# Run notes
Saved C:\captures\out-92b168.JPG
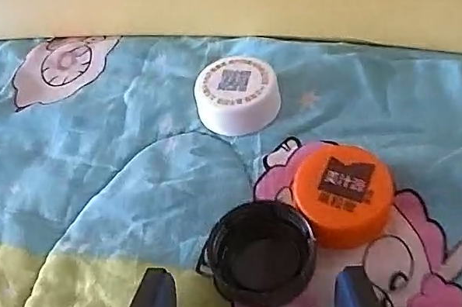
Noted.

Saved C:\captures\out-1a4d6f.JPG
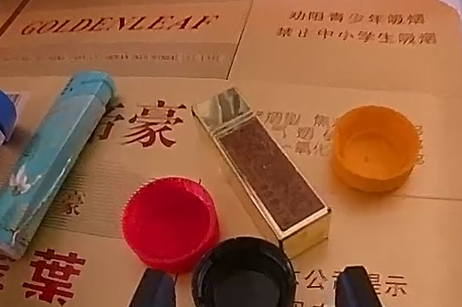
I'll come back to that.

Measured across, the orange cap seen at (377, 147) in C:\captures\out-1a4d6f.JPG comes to 3.1 centimeters.
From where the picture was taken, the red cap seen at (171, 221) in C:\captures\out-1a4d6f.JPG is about 15.3 centimeters away.
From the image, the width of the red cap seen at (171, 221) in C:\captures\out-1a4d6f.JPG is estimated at 3.1 centimeters.
